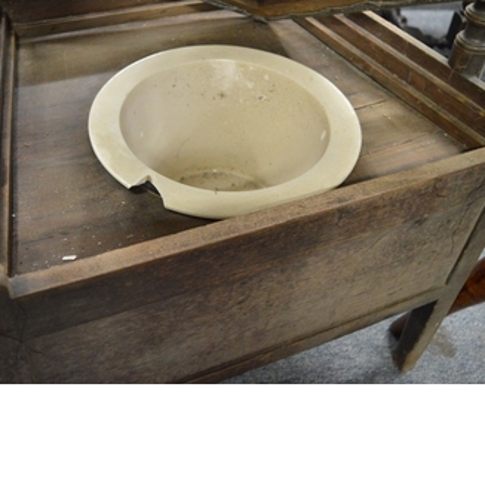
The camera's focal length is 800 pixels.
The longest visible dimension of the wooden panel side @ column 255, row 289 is 414 millimetres.
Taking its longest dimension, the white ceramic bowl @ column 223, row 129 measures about 302 millimetres.
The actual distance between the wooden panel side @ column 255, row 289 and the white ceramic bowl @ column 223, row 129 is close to 297 millimetres.
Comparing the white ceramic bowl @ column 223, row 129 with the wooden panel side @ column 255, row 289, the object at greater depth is the white ceramic bowl.
